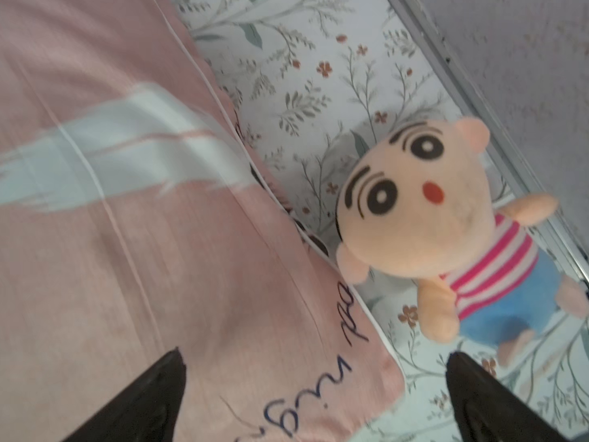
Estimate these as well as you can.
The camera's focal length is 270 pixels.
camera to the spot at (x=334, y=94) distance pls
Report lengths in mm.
285 mm

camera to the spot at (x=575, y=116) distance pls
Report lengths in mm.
228 mm

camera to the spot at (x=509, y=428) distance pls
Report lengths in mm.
64 mm

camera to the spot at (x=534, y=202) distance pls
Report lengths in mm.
188 mm

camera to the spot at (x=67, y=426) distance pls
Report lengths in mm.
128 mm

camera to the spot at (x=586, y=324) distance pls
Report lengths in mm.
224 mm

